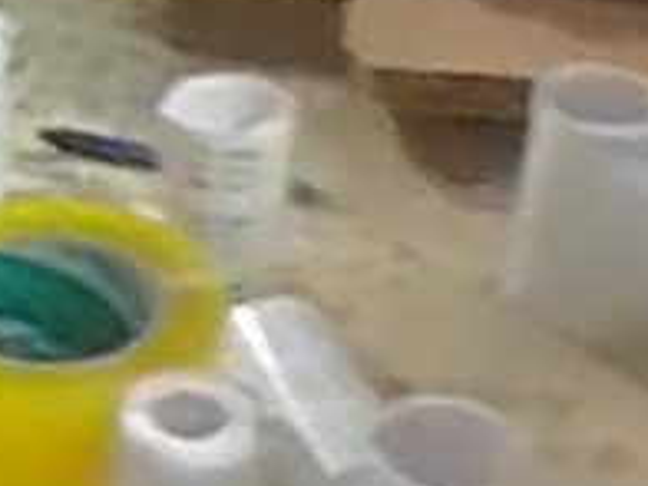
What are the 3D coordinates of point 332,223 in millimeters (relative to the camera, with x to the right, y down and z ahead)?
(4, -9, 989)

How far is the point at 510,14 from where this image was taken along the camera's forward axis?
1150 millimetres

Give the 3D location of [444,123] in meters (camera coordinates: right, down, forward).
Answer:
(0.056, -0.055, 1.037)

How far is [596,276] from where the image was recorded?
940mm

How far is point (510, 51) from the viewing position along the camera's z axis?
3.730 ft

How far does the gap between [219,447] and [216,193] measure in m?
0.173

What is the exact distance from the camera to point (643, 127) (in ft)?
2.987

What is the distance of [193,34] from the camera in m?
1.208

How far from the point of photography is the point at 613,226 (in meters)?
0.931

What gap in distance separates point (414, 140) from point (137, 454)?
0.359 meters

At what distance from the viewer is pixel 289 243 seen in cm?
95.9

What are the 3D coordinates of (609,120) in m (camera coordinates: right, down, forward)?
(0.115, -0.050, 0.912)

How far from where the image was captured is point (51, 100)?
1103mm

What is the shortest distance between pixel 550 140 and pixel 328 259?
0.110 m

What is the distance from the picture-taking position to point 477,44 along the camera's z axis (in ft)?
3.710

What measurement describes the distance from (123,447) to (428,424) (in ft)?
0.324
